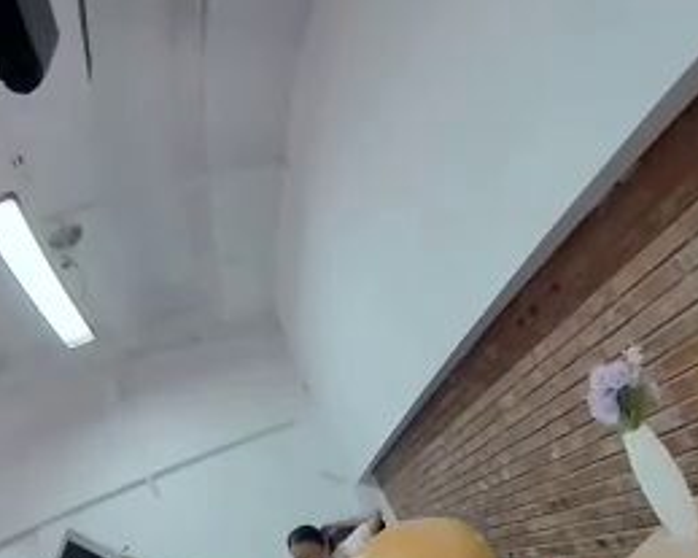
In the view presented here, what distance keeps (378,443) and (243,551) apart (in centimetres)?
141.2

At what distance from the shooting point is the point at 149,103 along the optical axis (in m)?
2.097

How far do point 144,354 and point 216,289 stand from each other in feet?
2.975

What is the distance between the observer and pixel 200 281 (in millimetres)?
3152

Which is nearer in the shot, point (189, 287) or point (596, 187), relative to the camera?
point (596, 187)

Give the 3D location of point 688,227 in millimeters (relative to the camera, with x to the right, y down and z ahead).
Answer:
(671, -158, 681)

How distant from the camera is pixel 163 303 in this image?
10.463 ft

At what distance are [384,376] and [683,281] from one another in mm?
1405

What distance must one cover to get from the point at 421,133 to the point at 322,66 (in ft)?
2.807

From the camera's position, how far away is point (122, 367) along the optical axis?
11.067ft

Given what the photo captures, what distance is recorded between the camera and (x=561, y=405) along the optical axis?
1.067 m

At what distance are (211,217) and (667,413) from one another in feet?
8.778

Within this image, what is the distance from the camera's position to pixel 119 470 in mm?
2850

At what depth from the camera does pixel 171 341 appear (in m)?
3.542

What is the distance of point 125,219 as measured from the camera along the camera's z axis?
2.540 m

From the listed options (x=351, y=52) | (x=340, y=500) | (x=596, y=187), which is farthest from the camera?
(x=340, y=500)

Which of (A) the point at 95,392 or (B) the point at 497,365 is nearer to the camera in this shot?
(B) the point at 497,365

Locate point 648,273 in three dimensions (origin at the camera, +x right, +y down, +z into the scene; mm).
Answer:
(657, -55, 780)

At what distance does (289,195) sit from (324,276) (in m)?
0.621

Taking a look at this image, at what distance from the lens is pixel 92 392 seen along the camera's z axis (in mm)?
3216

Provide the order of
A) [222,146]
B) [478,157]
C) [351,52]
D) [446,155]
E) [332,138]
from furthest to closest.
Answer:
[222,146] → [332,138] → [351,52] → [446,155] → [478,157]

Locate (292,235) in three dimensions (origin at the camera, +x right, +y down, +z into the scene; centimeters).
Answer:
(-35.7, -27.4, 275.7)

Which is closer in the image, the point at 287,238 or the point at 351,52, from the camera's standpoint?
the point at 351,52
